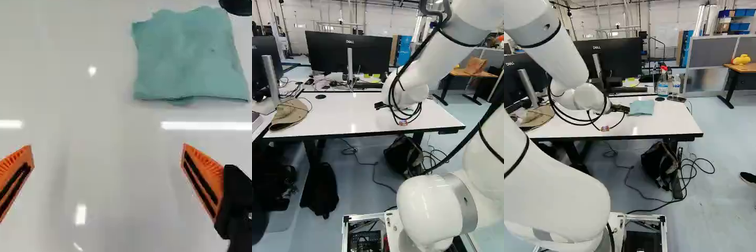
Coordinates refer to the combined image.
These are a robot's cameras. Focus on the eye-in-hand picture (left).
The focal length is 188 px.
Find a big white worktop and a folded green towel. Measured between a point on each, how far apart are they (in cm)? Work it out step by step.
Big white worktop: at (3, 70), depth ≈ 35.5 cm
Folded green towel: at (189, 54), depth ≈ 33.7 cm
Offset in the image plane ≈ 34.5 cm
Depth offset = 35.5 - 33.7 = 1.8 cm
Straight-line distance = √(offset in the image plane² + depth offset²) = √(34.5² + 1.8²) = 34.5 cm
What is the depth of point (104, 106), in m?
0.314
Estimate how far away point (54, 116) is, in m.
0.304
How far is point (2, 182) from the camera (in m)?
0.130
